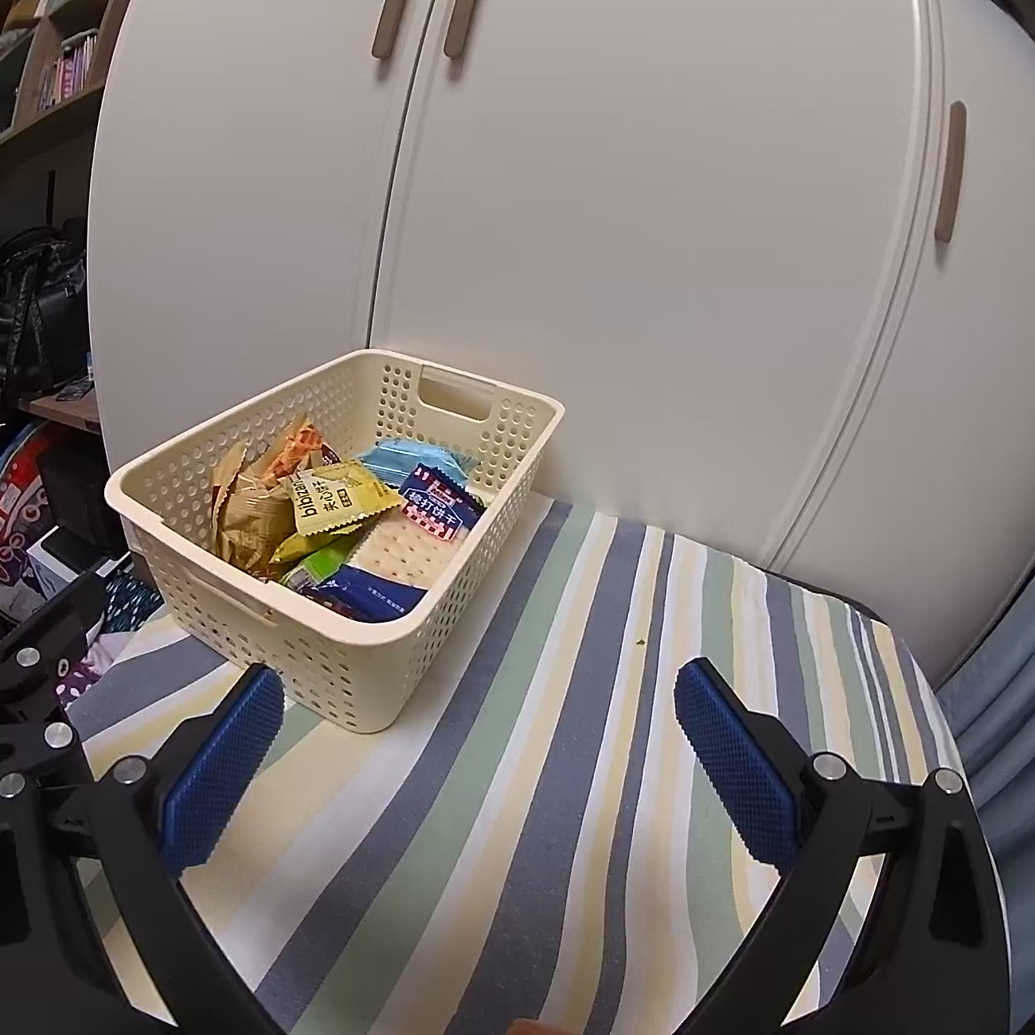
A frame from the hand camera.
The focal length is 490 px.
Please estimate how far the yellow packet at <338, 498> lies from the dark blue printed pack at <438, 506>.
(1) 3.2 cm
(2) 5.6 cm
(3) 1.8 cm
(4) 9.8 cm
2
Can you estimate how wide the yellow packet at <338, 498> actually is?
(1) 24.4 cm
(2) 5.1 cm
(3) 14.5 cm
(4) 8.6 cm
2
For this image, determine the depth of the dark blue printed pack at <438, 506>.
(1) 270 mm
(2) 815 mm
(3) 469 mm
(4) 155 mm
1
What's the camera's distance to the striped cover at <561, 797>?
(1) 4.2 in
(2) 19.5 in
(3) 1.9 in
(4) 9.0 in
4
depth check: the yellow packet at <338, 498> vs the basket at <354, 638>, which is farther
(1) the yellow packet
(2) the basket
1
